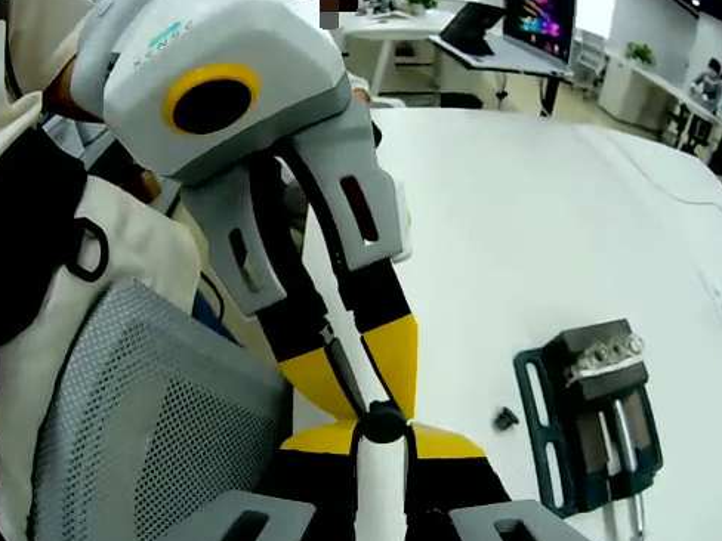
Does point 639,213 lie farther from the camera than point 523,272?
[a] Yes
[b] No
Answer: [a] Yes
Does point 579,141 lie farther from the camera than point 296,377?
[a] No
[b] Yes
Answer: [b] Yes
Does point 185,318 lie farther from the camera than point 380,67?
[a] No
[b] Yes
Answer: [a] No
Estimate the distance between the camera and point 323,163.
[a] 19 centimetres
[b] 11 centimetres
Answer: [b] 11 centimetres
